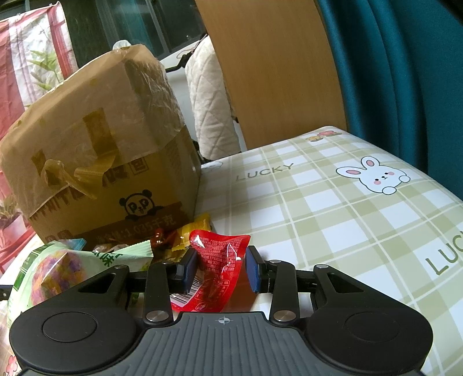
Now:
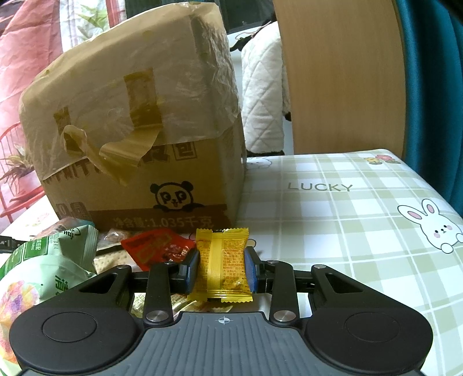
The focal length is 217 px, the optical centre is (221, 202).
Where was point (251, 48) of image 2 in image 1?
[192, 64]
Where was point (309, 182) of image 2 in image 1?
[255, 171]
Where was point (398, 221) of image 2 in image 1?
[336, 181]
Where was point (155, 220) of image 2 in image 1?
[129, 229]
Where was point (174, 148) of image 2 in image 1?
[131, 166]
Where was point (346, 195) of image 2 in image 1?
[287, 173]
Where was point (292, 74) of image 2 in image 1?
[230, 80]
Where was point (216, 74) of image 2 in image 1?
[151, 101]
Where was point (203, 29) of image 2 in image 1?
[134, 68]
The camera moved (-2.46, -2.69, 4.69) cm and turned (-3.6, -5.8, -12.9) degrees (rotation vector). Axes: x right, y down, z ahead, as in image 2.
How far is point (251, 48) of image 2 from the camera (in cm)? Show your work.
Match in image 1: (192, 64)
Lens distortion: too large to triangulate
Depth ≈ 65.2 cm
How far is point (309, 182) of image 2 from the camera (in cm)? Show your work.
Match in image 1: (255, 171)
Lens distortion: too large to triangulate
Depth ≈ 29.2 cm
